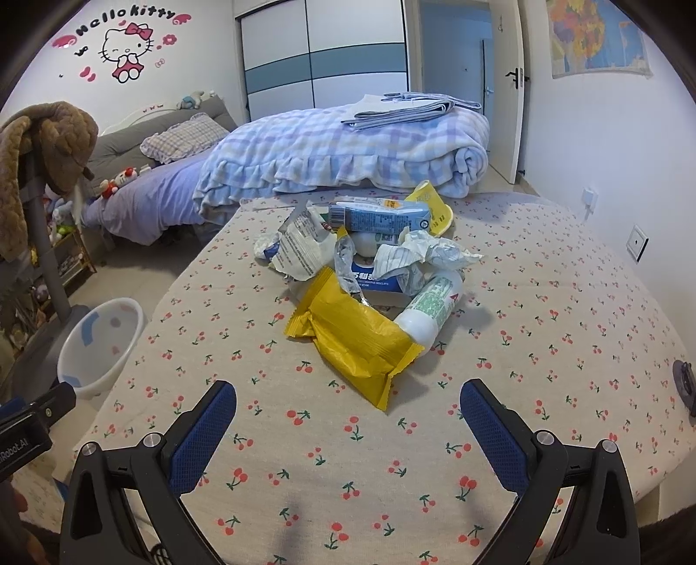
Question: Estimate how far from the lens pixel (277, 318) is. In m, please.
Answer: 0.262 m.

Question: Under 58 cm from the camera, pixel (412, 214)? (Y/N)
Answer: Y.

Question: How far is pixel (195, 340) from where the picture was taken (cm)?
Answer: 24.2 cm.

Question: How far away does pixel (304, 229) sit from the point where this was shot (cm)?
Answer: 28.0 cm.

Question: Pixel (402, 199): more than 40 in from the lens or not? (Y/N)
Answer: N.

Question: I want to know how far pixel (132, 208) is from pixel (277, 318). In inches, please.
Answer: 44.5 in.

